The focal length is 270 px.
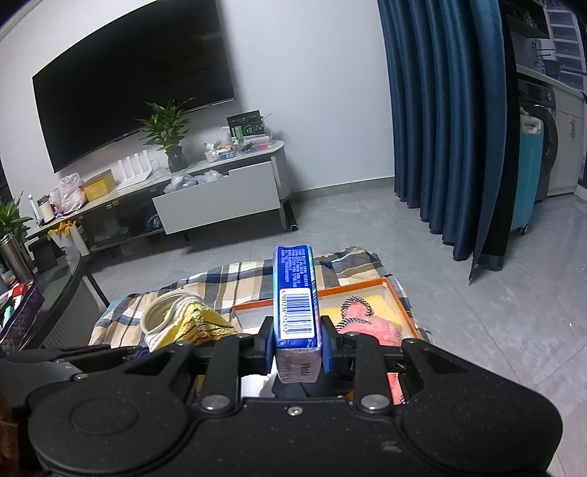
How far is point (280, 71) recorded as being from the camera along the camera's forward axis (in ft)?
4.327

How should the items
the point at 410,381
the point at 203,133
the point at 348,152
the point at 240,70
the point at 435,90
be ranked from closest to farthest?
1. the point at 410,381
2. the point at 435,90
3. the point at 240,70
4. the point at 203,133
5. the point at 348,152

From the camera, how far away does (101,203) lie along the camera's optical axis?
1.246m

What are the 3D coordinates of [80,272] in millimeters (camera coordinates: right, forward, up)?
(-639, 626, -46)

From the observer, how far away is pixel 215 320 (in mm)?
191

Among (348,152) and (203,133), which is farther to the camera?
(348,152)

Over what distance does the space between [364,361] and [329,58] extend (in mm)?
1705

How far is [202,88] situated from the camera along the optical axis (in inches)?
49.69

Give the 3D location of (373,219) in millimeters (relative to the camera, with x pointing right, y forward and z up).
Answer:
(432, 1466, 207)

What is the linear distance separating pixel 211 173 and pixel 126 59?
992 millimetres

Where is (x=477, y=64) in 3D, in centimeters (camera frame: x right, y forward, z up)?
(62.4, 60.0, 65.9)

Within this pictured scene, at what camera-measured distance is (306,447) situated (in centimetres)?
4.4

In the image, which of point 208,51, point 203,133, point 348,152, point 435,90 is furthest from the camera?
point 348,152

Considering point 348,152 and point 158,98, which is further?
point 348,152

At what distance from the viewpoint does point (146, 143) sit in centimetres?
126.0

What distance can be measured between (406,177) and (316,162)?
0.571 metres

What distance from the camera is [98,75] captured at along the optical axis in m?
1.065

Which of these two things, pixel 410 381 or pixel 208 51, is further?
pixel 208 51

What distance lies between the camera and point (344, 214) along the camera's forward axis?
1565mm

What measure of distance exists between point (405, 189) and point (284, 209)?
740mm

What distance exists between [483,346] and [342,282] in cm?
61.6

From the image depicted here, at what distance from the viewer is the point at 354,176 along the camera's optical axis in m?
1.748

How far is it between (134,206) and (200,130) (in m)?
0.596
